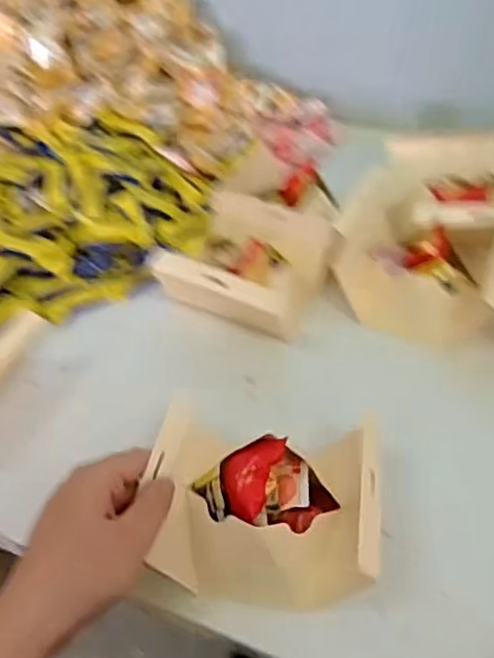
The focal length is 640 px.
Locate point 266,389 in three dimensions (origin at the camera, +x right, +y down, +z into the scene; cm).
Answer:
(1.6, 5.3, 55.9)

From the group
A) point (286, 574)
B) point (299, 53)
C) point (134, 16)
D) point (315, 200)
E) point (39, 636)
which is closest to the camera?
point (39, 636)

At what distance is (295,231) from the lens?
0.649 metres

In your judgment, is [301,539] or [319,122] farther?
[319,122]

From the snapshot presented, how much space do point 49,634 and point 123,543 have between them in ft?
0.202

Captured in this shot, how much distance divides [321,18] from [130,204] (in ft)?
2.433

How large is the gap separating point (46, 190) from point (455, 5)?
2.544ft

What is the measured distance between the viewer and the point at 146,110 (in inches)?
29.66

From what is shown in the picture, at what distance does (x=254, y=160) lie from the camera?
2.411 feet

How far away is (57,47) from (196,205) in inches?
9.84

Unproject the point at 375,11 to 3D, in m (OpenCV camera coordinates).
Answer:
(0.225, -0.560, 1.159)

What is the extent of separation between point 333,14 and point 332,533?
105.4cm

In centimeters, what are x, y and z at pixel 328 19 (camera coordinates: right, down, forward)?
(14.9, -57.0, 120.7)

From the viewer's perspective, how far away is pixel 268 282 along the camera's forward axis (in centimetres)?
58.1

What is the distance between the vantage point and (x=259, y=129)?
32.74 inches

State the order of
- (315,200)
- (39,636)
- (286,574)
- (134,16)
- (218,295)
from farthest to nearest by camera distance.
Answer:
(134,16) → (315,200) → (218,295) → (286,574) → (39,636)

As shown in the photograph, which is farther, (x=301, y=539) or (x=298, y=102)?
(x=298, y=102)

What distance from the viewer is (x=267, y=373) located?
1.877ft

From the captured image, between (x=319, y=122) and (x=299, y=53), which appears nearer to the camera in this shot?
(x=319, y=122)

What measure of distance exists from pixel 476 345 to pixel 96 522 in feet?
1.245

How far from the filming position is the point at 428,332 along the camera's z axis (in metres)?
0.595

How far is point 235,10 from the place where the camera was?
1269mm

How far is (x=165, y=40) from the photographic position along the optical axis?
0.785 m
